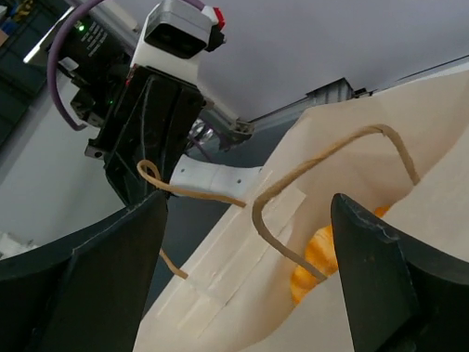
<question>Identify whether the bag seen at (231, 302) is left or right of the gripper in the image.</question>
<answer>Left.</answer>
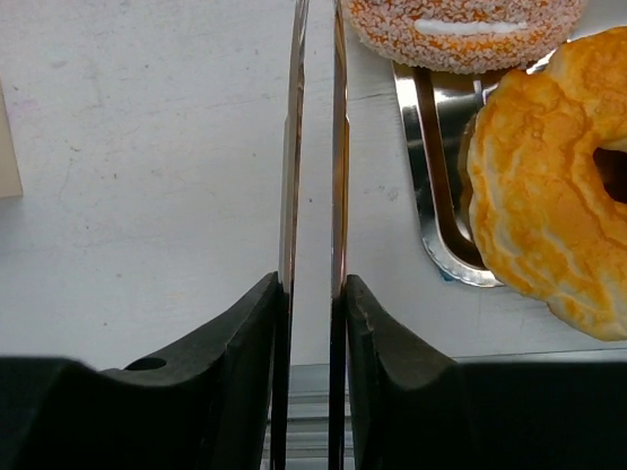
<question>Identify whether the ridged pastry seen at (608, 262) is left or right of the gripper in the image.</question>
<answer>Right.</answer>
